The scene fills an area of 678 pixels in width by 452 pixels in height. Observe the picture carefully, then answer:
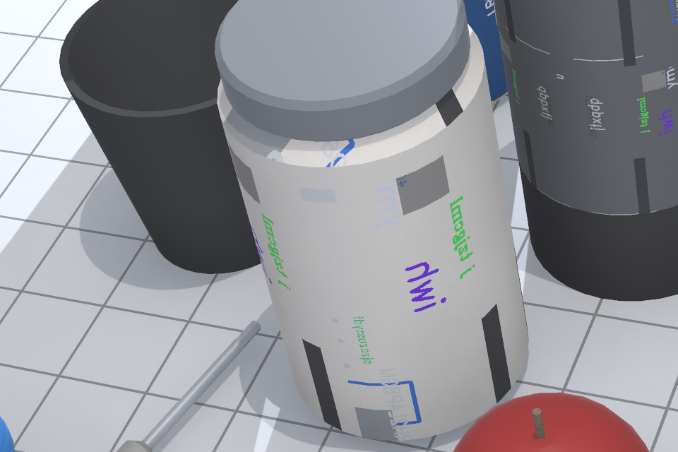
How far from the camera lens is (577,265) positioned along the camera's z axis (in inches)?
26.70

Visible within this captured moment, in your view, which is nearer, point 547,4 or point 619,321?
point 547,4

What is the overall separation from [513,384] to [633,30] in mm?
125

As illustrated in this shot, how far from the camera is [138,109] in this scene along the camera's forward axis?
0.735m

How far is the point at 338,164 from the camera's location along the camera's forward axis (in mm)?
566

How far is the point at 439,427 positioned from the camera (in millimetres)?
642

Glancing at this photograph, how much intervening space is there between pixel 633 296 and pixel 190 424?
0.507 ft

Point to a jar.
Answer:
(376, 207)

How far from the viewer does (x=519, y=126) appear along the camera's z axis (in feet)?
2.161

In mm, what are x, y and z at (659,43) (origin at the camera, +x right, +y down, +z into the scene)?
(96, -55, 607)

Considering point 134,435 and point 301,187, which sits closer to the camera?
point 301,187

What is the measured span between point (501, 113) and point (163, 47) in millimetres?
130

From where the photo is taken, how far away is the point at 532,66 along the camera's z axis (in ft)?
2.058

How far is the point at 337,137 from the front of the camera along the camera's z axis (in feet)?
1.845

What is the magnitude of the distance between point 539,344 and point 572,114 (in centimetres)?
8.6

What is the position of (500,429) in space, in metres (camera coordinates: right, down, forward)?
(0.046, 0.058, 0.573)

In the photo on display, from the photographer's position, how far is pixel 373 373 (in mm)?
624

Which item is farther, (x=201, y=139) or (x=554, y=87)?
(x=201, y=139)
